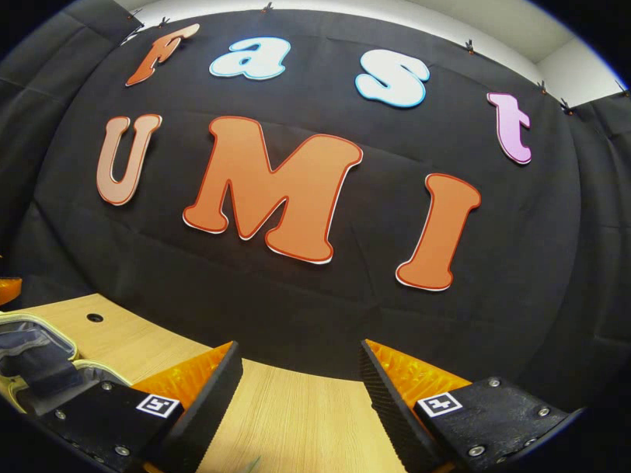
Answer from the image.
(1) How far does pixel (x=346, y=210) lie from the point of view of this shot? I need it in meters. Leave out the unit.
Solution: 0.518
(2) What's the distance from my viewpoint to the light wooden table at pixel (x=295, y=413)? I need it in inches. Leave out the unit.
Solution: 16.5
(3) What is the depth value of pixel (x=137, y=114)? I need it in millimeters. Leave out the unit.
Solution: 506
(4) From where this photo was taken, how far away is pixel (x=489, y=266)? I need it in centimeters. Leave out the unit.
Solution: 52.9
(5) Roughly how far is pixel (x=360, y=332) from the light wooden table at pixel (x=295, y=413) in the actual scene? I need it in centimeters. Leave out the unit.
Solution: 26.2
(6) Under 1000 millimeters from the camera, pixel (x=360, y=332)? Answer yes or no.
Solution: Yes.
